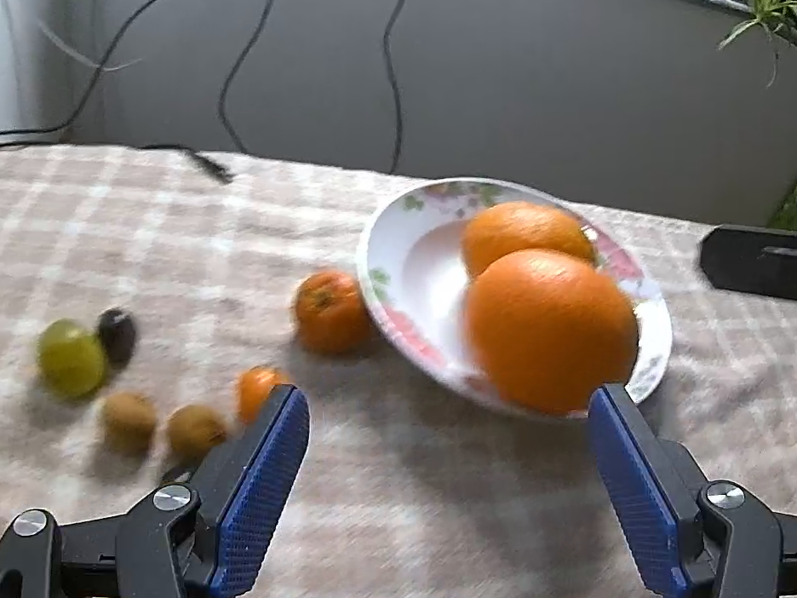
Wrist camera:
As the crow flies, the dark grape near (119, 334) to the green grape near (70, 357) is 30 millimeters.
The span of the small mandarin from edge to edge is 35 millimeters.
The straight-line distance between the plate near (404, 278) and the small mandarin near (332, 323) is 57 millimeters.
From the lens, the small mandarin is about 234 millimeters away.
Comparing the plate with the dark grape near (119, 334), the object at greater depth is the plate.
